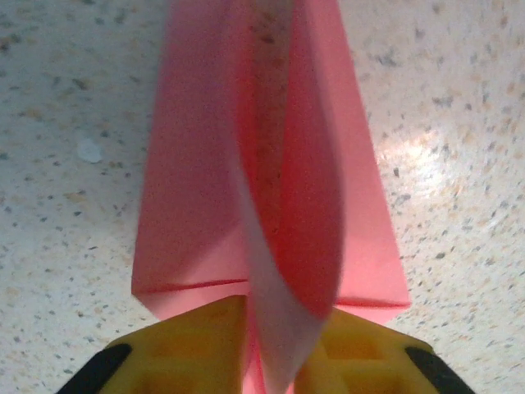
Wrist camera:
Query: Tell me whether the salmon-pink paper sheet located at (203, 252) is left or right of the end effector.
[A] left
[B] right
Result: [A] left
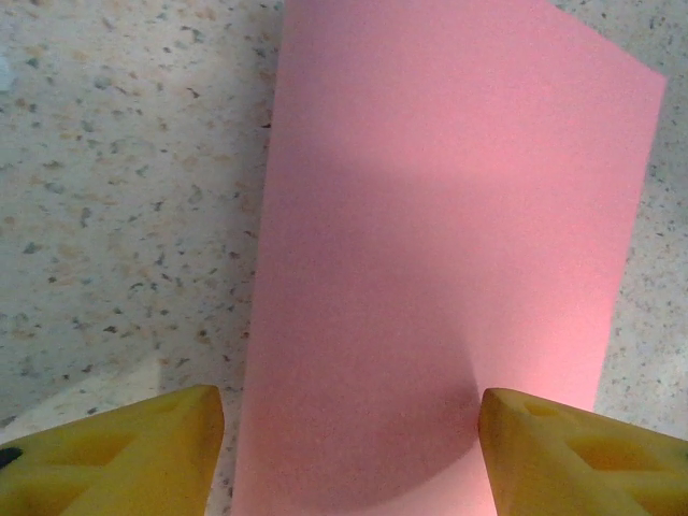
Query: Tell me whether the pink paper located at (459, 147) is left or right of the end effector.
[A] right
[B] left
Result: [A] right
